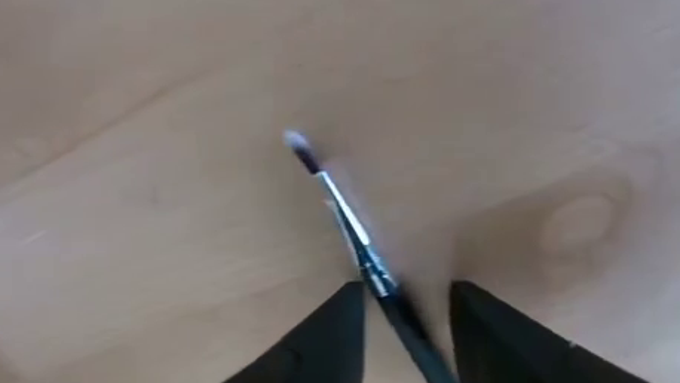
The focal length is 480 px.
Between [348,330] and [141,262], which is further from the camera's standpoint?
[141,262]

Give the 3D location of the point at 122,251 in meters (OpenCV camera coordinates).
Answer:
(-0.051, 0.014, 0.113)

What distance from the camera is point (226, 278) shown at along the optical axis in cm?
11.0

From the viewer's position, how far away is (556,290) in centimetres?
9.4

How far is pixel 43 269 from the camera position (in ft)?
0.396

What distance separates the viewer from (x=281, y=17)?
85 millimetres

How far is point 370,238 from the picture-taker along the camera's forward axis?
0.322 ft

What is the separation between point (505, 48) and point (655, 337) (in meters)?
0.065

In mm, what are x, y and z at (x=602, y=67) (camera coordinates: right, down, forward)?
(42, -20, 77)

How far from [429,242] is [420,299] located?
1.4 centimetres

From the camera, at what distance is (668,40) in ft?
0.242

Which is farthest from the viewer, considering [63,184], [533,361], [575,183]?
[63,184]

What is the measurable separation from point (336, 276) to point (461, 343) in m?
0.029

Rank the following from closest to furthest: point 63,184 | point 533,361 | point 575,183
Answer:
1. point 533,361
2. point 575,183
3. point 63,184

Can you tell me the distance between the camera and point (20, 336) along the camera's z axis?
0.133 m

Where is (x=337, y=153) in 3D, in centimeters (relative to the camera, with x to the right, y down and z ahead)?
(0.0, -0.7, 9.2)

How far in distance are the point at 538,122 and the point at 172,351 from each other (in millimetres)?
102

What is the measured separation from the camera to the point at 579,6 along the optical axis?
75 mm

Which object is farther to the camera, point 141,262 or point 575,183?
point 141,262

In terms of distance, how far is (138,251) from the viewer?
0.112 m

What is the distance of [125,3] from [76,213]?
0.050m
